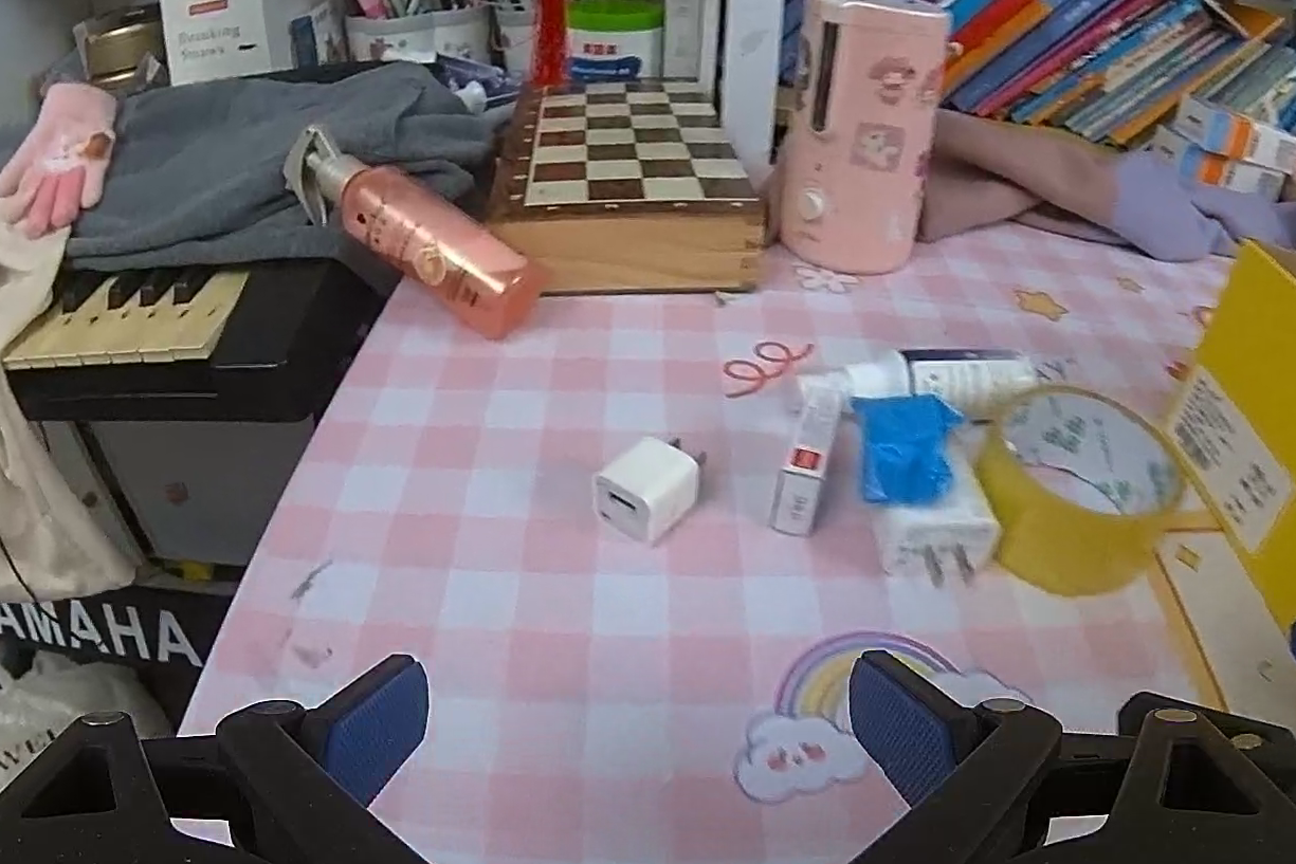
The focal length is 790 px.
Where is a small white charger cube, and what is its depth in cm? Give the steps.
Pixel: (648, 488)
Edges: (611, 525), (685, 451)
Size in the image = sqrt((685 - 611)^2 + (525 - 451)^2) = 105 px
True size: about 3.8 cm
Distance = focal length * true size / size in the image = 790 * 3.8 / 105 = 28.6 cm
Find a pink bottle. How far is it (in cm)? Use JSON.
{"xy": [429, 247], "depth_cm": 35.7}
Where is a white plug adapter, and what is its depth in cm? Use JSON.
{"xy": [938, 533], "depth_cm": 26.8}
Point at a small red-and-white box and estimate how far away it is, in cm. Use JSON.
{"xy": [806, 466], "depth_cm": 27.7}
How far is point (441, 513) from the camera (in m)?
0.297
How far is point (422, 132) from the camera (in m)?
0.437
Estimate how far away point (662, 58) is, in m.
0.594
